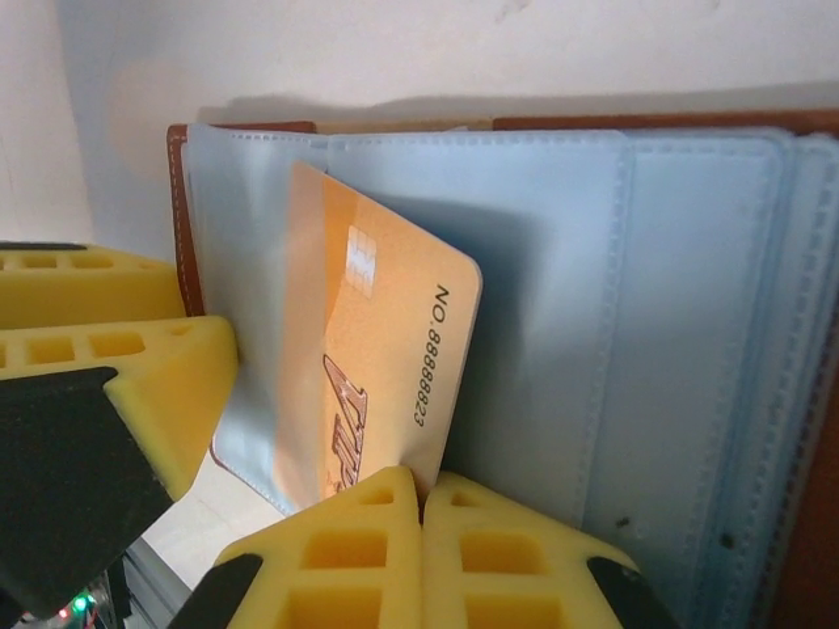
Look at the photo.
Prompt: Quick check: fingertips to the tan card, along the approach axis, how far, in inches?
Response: 0.3 inches

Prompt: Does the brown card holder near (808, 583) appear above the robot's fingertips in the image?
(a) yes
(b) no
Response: b

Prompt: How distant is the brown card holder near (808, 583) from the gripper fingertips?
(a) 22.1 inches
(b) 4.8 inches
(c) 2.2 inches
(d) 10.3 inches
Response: c

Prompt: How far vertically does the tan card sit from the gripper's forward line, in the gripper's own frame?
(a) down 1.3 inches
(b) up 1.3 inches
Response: b

